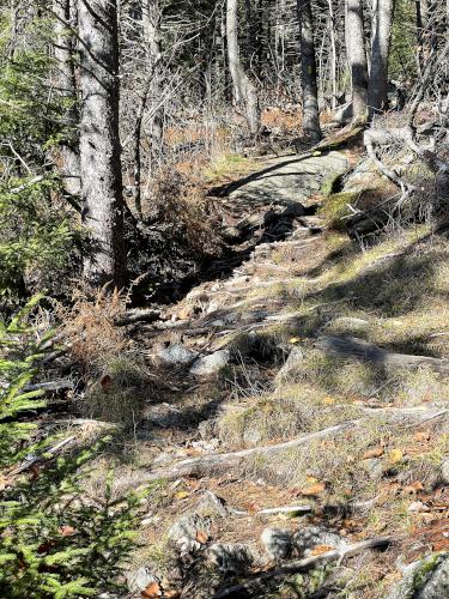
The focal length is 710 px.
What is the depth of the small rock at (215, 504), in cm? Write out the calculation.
Edges: (195, 511), (230, 511)
Actual span ≈ 22.8 cm
Apparent span = 230 - 195 = 35 px
Depth = focal length · actual span / apparent span = 710 · 22.8 / 35 = 462.5 cm
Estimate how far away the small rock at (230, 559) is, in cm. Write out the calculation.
Edges: (207, 557), (254, 557)
Actual span ≈ 27.6 cm
Apparent span = 254 - 207 = 47 px
Depth = focal length · actual span / apparent span = 710 · 27.6 / 47 = 416.9 cm
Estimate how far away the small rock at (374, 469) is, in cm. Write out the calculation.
Edges: (363, 467), (383, 467)
Actual span ≈ 13.1 cm
Apparent span = 383 - 363 = 20 px
Depth = focal length · actual span / apparent span = 710 · 13.1 / 20 = 465.1 cm
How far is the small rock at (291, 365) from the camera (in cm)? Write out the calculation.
Edges: (300, 346), (279, 384)
Actual span ≈ 37.0 cm
Apparent span = √((300 - 279)² + (384 - 346)²) = 43 px
Depth = focal length · actual span / apparent span = 710 · 37.0 / 43 = 610.9 cm
